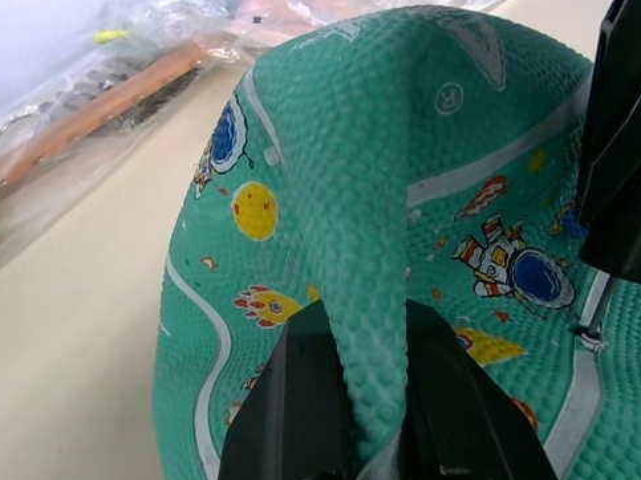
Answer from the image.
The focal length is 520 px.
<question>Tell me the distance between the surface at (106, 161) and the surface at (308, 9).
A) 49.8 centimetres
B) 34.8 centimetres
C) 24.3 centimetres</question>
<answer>C) 24.3 centimetres</answer>
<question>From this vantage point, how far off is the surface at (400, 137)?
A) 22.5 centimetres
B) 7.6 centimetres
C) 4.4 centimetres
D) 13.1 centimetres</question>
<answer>B) 7.6 centimetres</answer>
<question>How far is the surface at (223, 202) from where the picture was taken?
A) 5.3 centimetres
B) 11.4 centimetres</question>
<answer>B) 11.4 centimetres</answer>
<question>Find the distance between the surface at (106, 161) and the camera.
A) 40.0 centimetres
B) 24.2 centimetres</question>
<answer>A) 40.0 centimetres</answer>
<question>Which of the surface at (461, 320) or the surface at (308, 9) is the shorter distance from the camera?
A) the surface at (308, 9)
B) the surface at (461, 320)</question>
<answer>B) the surface at (461, 320)</answer>
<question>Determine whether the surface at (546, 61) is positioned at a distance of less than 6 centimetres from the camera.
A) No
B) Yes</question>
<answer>A) No</answer>
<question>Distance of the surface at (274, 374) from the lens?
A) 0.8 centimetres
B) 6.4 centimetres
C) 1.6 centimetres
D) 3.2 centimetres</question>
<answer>B) 6.4 centimetres</answer>
